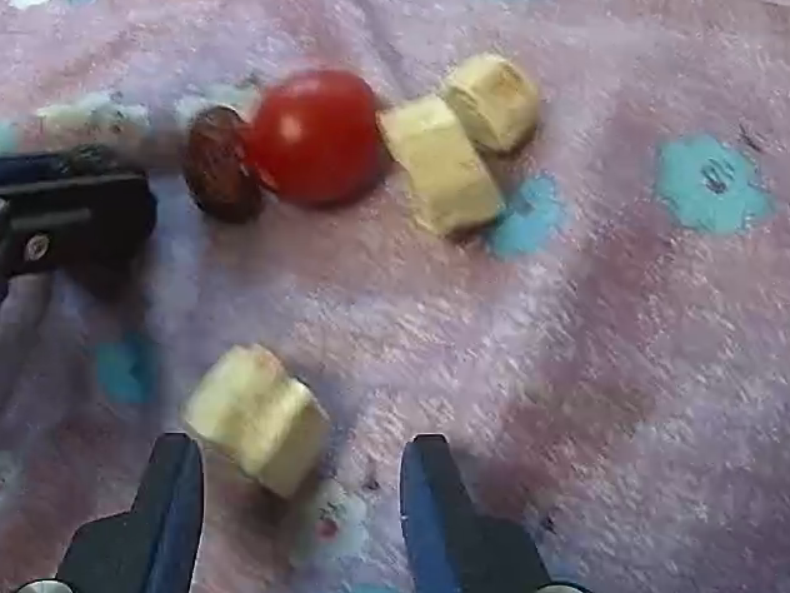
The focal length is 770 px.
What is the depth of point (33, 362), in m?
0.174
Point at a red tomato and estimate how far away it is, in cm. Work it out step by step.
Position in the image: (314, 136)
Opposite edges: (302, 73), (325, 205)
Apparent size = √((325 − 302)² + (205 − 73)²) = 134 px
True size ≈ 2.9 cm
Depth = focal length × true size ÷ apparent size = 770 × 2.9 ÷ 134 = 16.7 cm
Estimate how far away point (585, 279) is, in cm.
14.3
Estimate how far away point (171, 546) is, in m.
0.095
